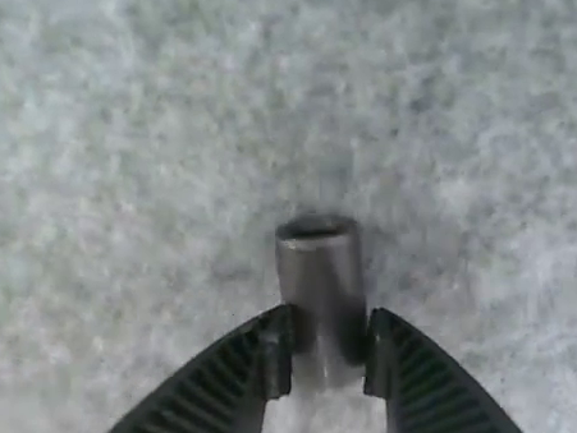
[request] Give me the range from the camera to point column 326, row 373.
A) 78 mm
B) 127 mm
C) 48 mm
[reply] B
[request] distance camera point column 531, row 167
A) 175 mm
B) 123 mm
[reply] B
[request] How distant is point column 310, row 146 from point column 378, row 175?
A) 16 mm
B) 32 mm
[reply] A
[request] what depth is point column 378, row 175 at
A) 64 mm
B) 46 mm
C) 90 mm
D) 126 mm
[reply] D
